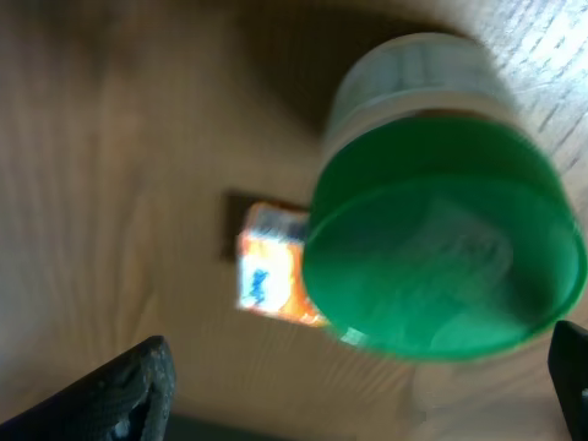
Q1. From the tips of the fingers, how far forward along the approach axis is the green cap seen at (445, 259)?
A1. 0.7 centimeters.

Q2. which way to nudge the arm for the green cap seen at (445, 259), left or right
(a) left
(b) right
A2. b

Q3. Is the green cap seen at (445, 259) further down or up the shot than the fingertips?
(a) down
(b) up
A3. b

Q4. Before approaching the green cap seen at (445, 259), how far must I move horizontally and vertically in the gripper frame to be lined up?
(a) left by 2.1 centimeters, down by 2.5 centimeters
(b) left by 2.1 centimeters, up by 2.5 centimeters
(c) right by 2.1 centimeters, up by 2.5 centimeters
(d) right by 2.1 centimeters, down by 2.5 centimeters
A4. c

